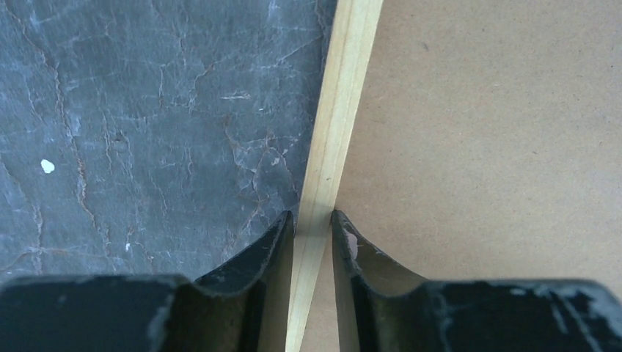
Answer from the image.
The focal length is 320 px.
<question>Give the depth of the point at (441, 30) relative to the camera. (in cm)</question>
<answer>About 11.6 cm from the camera.</answer>
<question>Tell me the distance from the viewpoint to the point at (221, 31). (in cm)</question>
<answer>12.5 cm, roughly.</answer>
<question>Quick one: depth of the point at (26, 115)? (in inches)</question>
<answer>The depth is 5.6 in.</answer>
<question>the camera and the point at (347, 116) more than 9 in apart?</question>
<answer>no</answer>
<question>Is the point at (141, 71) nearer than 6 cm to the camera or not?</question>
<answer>no</answer>
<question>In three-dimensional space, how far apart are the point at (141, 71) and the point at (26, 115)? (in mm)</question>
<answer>About 60 mm apart.</answer>
